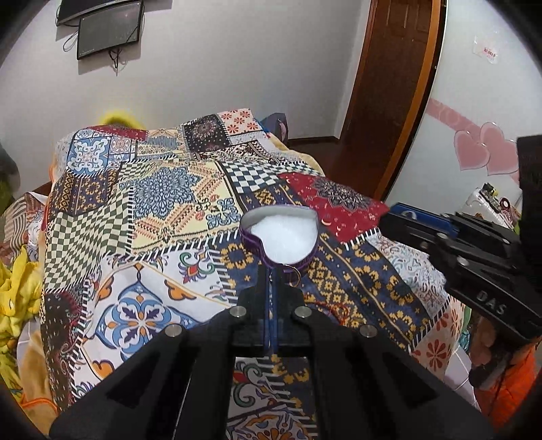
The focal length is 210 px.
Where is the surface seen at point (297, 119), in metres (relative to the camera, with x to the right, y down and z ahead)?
(0.238, -0.902, 1.730)

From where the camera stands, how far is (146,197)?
0.971ft

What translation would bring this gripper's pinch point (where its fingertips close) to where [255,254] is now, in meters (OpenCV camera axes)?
(-0.019, 0.009, 0.118)

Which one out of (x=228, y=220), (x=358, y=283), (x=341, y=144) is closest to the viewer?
(x=358, y=283)

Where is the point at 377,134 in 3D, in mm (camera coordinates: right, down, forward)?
(977, -780, 1640)

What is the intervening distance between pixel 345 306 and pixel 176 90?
1.41m

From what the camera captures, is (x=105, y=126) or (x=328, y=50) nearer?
(x=105, y=126)

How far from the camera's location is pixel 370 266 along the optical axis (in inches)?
9.04

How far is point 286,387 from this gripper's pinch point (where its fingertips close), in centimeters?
11.1

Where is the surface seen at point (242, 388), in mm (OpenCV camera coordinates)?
(-22, 130, 119)

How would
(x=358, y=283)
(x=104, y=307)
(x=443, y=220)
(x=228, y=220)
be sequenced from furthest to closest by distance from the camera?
(x=228, y=220), (x=358, y=283), (x=104, y=307), (x=443, y=220)

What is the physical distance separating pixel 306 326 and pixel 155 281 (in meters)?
0.20

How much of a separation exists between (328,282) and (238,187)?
0.688 feet

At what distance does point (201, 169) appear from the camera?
361 millimetres

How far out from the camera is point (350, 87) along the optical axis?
1.68 m

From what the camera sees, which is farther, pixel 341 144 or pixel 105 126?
pixel 341 144

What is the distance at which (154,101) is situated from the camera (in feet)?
3.29

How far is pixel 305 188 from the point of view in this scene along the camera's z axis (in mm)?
351

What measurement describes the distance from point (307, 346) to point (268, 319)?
2.0 cm

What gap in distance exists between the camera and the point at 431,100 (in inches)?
28.16

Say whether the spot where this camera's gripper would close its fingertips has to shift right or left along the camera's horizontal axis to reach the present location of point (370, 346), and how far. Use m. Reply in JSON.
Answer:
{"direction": "right", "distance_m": 0.034}

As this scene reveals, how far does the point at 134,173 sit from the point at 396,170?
1.26m

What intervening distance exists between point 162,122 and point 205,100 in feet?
1.06

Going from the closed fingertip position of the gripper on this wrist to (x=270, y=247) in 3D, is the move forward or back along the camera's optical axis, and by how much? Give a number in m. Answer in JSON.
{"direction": "forward", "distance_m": 0.101}

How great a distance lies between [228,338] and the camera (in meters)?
0.06

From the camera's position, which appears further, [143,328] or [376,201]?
[376,201]

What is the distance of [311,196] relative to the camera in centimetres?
33.5
